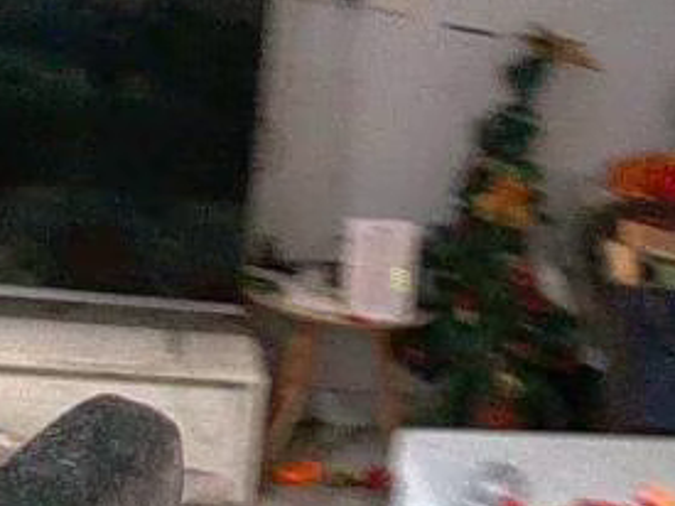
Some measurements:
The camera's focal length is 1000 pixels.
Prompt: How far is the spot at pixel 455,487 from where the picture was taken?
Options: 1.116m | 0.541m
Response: 1.116m

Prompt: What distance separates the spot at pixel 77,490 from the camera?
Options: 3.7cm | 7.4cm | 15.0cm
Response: 7.4cm

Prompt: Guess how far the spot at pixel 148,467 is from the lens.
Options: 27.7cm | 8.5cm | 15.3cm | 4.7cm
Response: 8.5cm

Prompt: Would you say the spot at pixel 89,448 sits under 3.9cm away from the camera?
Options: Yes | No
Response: No

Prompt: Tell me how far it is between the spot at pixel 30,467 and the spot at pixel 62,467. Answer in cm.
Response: 0.3cm

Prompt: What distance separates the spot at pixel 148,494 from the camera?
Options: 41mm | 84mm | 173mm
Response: 84mm

